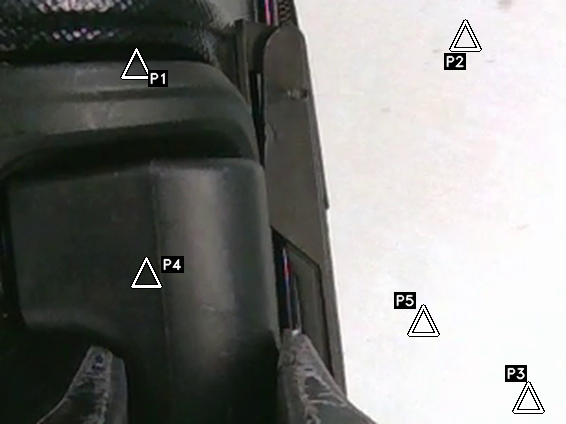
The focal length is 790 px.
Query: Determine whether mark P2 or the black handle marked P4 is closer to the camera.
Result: The black handle marked P4.
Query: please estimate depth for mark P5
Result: About 33.1 centimetres.
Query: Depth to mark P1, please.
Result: About 12.4 centimetres.
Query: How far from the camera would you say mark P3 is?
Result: About 33.0 centimetres.
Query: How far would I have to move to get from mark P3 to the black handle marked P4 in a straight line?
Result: About 25.2 centimetres.
